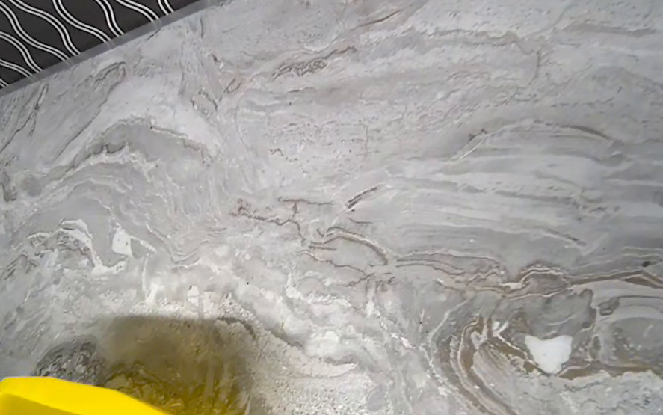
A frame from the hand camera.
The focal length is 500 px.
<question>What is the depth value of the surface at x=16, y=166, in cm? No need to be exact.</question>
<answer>60 cm</answer>
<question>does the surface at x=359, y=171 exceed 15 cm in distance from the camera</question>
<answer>yes</answer>
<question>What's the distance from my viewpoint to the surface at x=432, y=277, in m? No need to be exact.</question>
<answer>0.29 m</answer>
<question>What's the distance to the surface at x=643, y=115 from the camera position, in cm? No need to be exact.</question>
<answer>27 cm</answer>
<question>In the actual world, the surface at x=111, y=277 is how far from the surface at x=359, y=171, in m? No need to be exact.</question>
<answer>0.24 m</answer>
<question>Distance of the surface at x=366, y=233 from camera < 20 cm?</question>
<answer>no</answer>
